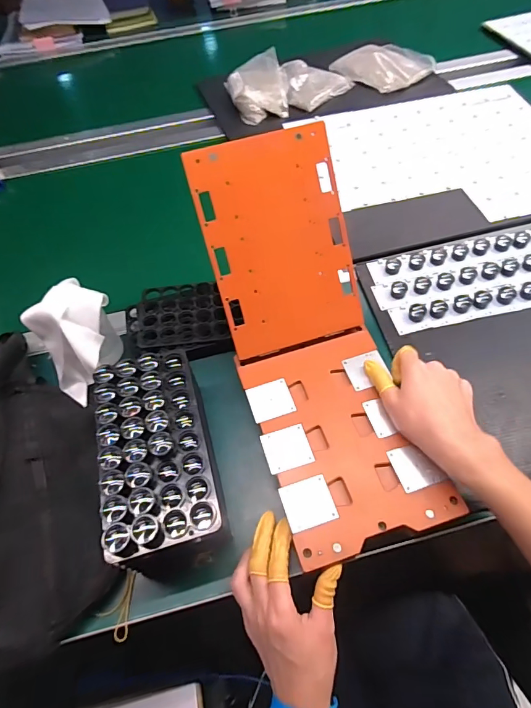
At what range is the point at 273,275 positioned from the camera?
0.479 meters

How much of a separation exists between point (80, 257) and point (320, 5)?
38.92 inches

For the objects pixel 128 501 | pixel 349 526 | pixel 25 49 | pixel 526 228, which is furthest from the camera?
pixel 25 49

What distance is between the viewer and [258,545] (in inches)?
15.90

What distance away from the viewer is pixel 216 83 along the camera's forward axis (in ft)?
3.007

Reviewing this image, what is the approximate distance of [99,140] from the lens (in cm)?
82.2

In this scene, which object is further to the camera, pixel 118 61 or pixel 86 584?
pixel 118 61

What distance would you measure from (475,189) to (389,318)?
0.299 m

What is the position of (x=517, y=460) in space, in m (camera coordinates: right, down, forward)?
(0.271, 0.115, 0.447)

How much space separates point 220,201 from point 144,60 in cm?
102.1

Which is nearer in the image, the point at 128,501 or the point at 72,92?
the point at 128,501

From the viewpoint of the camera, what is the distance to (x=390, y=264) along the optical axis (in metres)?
0.594

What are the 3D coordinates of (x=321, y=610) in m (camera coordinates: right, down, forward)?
(0.052, 0.239, 0.388)

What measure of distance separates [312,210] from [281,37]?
99.8 cm

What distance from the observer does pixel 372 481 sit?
1.378 feet

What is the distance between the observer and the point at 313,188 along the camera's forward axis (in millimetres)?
464

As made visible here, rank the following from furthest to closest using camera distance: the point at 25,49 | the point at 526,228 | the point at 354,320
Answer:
the point at 25,49
the point at 526,228
the point at 354,320

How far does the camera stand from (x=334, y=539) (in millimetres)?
393

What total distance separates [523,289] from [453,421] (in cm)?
27.3

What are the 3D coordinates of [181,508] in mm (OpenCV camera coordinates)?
(-73, 135, 363)

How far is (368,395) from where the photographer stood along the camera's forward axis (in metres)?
0.469

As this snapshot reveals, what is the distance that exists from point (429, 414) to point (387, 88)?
0.748m

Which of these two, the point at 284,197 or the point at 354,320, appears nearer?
the point at 284,197
